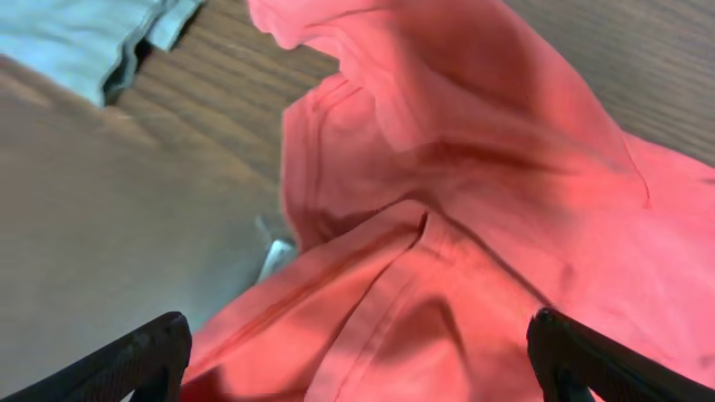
**How far must I translate sideways so my jaws align with the red cloth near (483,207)?**
0.068 metres to the right

**What distance is the red cloth from the camera at?**
0.200 metres

